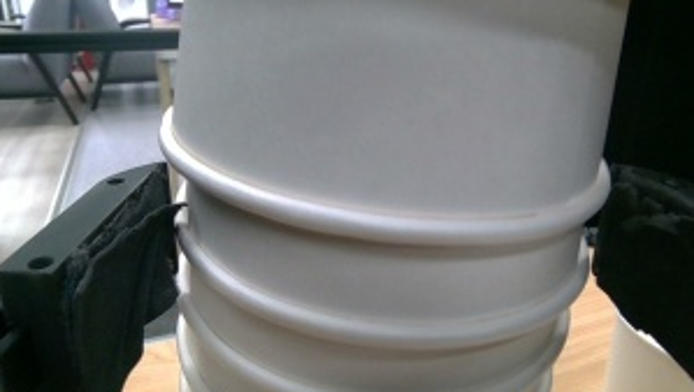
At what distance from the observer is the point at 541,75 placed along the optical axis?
0.06 meters

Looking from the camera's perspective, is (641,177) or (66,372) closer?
(66,372)

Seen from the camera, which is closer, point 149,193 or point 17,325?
point 17,325

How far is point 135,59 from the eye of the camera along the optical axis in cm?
332.2

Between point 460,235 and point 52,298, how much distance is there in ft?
0.18

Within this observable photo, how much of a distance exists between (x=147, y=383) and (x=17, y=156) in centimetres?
258.3

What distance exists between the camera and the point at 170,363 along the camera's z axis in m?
0.39

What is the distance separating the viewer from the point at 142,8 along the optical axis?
4.11 metres

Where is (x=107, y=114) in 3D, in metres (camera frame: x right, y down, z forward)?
(-1.524, -0.519, 3.131)

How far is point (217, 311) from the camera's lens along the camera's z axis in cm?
8.1

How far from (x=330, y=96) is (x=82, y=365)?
0.05 meters

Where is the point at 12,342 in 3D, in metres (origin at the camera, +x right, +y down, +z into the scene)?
(-0.043, 0.019, 0.063)

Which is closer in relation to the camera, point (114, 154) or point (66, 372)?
point (66, 372)

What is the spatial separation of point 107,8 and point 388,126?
3.75m

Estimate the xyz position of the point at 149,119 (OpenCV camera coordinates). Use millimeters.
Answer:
(-1243, -483, 3107)

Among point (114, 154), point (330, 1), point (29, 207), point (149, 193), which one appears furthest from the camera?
point (114, 154)

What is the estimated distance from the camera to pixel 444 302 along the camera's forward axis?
7.1 cm

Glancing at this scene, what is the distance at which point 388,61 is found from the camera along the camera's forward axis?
0.06 metres

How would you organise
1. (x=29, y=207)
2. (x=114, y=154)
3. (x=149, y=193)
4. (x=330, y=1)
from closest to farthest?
(x=330, y=1) → (x=149, y=193) → (x=29, y=207) → (x=114, y=154)

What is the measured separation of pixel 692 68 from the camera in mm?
867

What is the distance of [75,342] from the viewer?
0.07 m

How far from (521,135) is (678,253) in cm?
4.0

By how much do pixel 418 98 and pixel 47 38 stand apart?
105.8 cm
